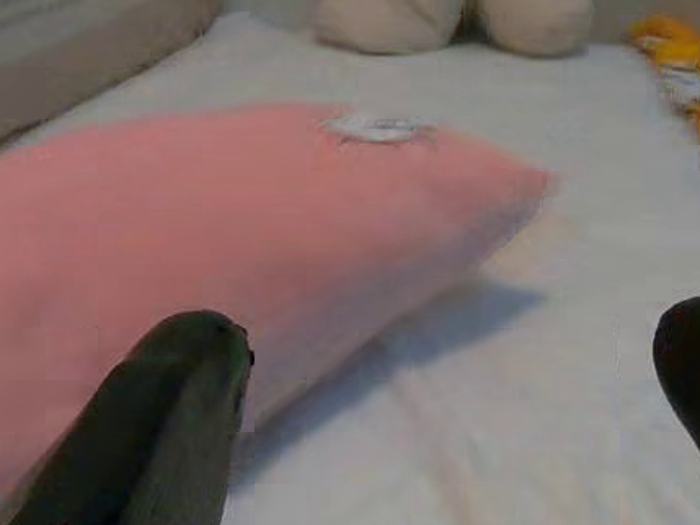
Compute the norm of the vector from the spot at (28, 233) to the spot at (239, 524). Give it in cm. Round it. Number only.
16
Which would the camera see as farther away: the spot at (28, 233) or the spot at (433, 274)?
spot at (433, 274)
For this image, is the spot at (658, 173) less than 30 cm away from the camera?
Nope
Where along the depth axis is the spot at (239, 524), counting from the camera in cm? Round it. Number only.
32
